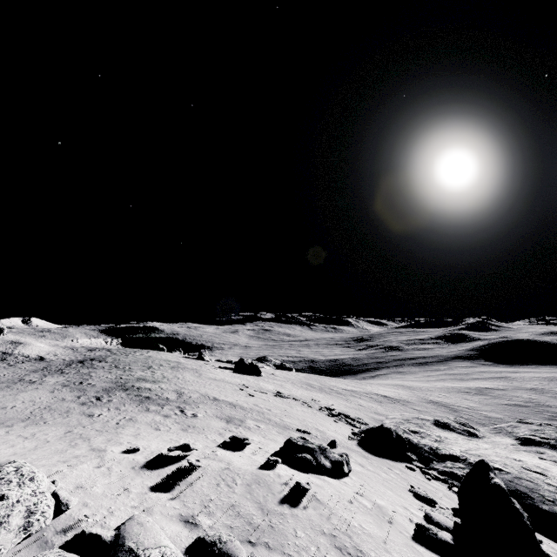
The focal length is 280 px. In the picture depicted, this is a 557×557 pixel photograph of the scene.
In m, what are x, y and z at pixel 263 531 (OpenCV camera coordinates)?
(-0.38, 6.26, 6.89)

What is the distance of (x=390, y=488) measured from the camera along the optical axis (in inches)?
500

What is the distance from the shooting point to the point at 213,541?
19.2 feet

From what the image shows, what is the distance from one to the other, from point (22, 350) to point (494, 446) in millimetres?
75351

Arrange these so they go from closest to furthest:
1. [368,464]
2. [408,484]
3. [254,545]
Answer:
[254,545]
[408,484]
[368,464]

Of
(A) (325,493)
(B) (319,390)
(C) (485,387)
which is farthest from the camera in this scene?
(C) (485,387)

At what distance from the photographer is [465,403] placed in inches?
2046

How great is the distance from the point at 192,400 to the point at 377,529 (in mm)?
18691

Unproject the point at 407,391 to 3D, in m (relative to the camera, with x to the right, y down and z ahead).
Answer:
(28.21, 24.60, 60.78)

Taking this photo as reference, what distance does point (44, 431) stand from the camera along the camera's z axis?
13.9 metres

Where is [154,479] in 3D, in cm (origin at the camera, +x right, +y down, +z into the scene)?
(-378, 614, 848)

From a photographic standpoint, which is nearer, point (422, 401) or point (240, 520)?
point (240, 520)

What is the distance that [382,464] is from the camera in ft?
57.2

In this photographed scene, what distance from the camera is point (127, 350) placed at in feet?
209

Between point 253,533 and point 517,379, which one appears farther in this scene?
point 517,379

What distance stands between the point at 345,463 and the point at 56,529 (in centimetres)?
1065

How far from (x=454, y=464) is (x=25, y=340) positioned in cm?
7879

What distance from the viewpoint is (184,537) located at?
19.7 feet

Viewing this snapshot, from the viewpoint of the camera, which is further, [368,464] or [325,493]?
[368,464]

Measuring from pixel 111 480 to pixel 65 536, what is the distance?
268 cm

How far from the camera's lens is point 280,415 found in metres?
24.0

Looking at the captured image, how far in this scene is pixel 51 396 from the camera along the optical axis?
73.8 feet

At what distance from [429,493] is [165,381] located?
26.0 meters
